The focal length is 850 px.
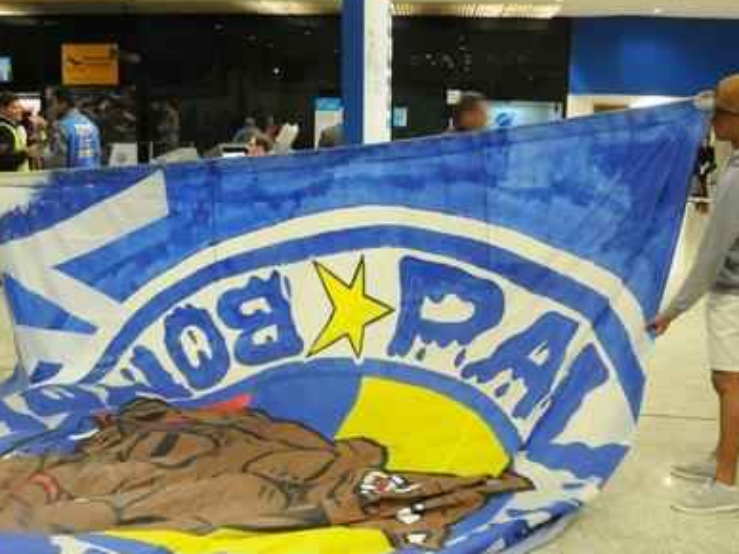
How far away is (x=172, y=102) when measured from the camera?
1740cm

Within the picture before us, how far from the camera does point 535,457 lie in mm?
2963

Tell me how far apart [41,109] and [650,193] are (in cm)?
1558

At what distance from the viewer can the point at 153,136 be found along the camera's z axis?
57.5 feet

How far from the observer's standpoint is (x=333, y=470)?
2.93 meters

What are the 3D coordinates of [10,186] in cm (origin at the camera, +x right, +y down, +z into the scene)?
(-160, -40, 376)

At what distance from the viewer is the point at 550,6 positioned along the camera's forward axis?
15.1 metres

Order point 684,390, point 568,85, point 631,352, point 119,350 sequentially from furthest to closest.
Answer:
point 568,85 > point 684,390 > point 119,350 > point 631,352

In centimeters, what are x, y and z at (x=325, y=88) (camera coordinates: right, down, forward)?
(-89, -378, 1721)

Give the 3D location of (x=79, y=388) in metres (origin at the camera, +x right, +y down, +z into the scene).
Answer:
(-1.22, 0.47, 3.55)

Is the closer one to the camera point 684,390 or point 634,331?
point 634,331

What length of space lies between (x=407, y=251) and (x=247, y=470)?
99 cm

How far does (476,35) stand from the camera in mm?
16836

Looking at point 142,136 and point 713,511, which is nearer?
point 713,511

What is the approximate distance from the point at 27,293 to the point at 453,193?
1.94 meters

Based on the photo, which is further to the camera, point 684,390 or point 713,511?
point 684,390

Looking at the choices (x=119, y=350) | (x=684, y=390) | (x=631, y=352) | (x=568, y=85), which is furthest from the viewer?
(x=568, y=85)

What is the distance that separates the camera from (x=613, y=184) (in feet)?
9.85

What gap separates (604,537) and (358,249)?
134cm

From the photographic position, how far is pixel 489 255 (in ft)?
10.2

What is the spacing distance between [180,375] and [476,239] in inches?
52.9

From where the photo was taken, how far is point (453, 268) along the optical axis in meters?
3.14

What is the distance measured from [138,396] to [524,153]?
1827 millimetres
